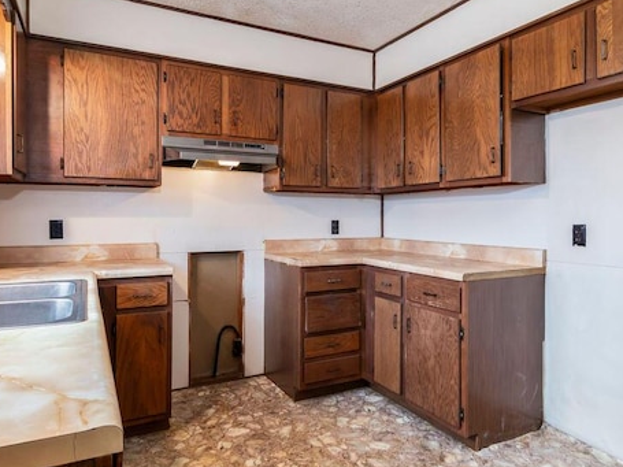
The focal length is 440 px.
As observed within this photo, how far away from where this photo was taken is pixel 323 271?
114 inches

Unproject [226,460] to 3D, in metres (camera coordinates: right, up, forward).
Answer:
(-0.42, -1.11, 2.20)

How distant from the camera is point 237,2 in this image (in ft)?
9.06

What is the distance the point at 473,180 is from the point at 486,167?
0.41 ft

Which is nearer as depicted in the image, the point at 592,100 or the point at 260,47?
the point at 592,100

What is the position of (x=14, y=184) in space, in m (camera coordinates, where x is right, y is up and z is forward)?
(-1.75, 0.29, 2.57)

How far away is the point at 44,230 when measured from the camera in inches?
105

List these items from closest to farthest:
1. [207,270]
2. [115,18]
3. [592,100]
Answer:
[592,100], [115,18], [207,270]

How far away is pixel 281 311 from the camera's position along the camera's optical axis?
10.1 ft

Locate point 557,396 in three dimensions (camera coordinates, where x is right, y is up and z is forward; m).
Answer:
(1.36, -0.89, 2.48)

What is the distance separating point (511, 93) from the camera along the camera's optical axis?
235cm

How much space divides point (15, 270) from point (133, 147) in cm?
92

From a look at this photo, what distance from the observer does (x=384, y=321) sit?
286cm

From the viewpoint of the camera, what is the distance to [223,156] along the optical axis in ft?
9.06

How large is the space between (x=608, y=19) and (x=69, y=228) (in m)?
3.07

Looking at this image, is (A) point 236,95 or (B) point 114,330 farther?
(A) point 236,95

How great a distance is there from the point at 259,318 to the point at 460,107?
2.03m

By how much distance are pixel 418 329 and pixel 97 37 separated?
2.59 meters

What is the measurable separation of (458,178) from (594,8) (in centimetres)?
106

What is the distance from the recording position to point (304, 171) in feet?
10.4

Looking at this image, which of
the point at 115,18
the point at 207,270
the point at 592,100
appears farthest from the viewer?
the point at 207,270

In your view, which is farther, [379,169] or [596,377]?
[379,169]

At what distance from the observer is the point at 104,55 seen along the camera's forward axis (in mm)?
2573
